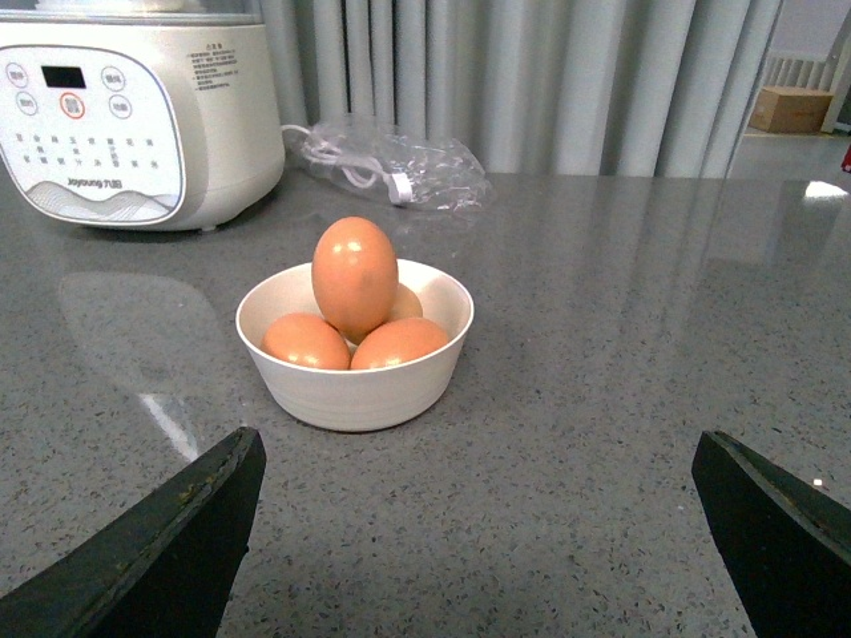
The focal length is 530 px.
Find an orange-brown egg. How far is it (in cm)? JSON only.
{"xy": [299, 338], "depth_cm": 25.2}
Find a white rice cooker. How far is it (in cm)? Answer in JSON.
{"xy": [140, 109], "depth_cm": 38.3}
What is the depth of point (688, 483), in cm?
23.2
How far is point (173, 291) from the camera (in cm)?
38.0
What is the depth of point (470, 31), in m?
0.620
